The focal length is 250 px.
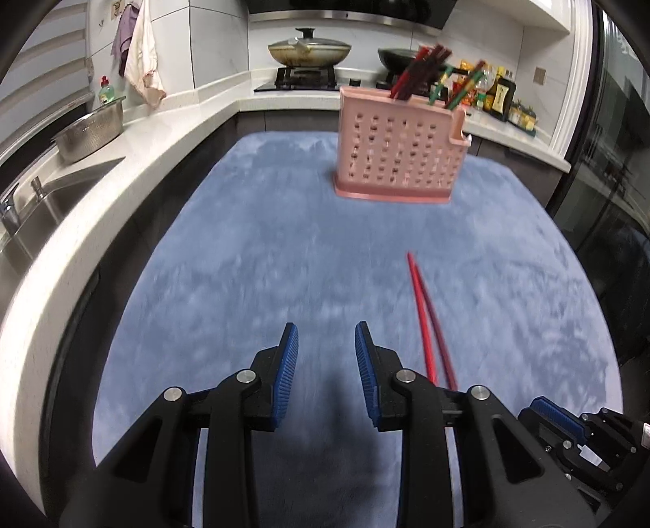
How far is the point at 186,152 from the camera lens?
397 mm

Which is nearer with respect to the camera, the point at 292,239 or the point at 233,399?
the point at 233,399

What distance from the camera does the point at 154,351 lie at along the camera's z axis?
0.18 m

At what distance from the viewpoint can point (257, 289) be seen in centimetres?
23.8

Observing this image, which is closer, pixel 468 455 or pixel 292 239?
pixel 468 455

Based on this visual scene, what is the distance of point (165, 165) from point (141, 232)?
0.394ft

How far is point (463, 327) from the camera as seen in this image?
21.6 centimetres

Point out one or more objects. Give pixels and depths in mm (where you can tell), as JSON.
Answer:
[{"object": "steel colander", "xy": [92, 130]}, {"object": "pink perforated utensil holder", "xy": [392, 150], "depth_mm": 285}, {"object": "blue cloth", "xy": [264, 243], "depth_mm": 279}, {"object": "sink", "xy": [48, 211]}]

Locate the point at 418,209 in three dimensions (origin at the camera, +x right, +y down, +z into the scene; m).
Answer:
(0.134, -0.078, 0.337)

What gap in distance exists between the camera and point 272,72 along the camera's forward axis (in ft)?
3.12

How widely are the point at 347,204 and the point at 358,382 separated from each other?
0.758 feet

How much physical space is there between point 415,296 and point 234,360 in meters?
0.18

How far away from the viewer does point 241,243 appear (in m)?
0.28

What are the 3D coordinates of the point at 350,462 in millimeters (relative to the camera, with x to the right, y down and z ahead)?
(18, 147, 140)

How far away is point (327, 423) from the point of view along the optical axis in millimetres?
161

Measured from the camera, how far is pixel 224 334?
0.672 ft

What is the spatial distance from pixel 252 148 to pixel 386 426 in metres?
0.50

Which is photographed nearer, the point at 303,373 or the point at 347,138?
the point at 303,373
